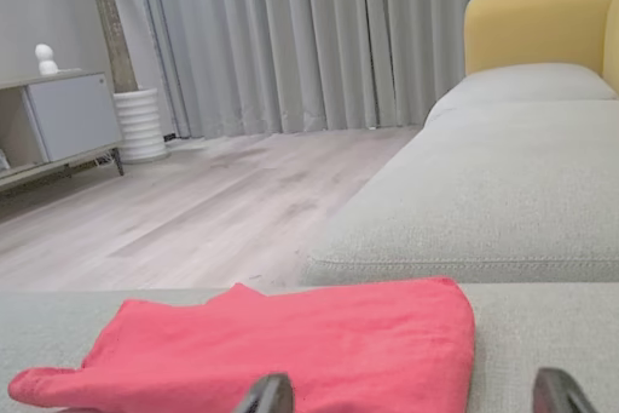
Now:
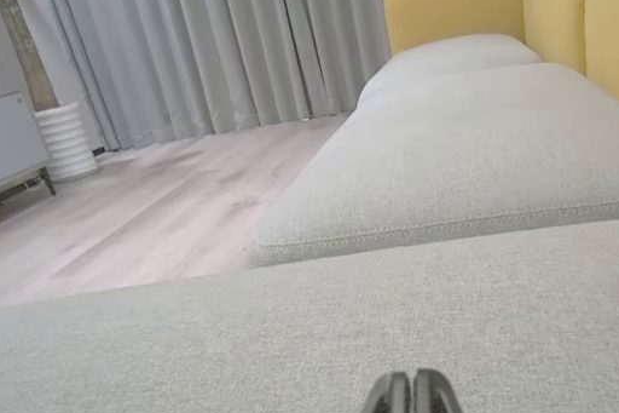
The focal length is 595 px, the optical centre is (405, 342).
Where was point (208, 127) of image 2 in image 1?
[277, 126]
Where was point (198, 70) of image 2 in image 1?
[275, 69]
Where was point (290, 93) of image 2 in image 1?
[361, 101]
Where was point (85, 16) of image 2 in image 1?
[173, 6]
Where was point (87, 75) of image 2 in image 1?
[168, 63]
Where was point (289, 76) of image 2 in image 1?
[362, 84]
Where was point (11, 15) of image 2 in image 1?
out of view
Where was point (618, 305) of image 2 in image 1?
out of view
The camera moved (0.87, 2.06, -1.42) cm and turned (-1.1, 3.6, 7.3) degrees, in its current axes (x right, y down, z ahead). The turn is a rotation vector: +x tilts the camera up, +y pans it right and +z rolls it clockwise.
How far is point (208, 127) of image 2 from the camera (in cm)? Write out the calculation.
Match in image 1: (277, 126)
Lens distortion: small
Without the rotation = (277, 126) rotated by (1.1, -3.6, -7.3) degrees = (208, 130)
Disparity in y = 130 - 127 = 3 px, too small to triangulate
Depth by eye ≈ 367.0 cm
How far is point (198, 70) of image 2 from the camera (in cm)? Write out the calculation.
Match in image 1: (275, 69)
Lens distortion: small
Without the rotation = (275, 69) rotated by (1.1, -3.6, -7.3) degrees = (198, 72)
Disparity in y = 72 - 70 = 2 px, too small to triangulate
Depth by eye ≈ 351.6 cm
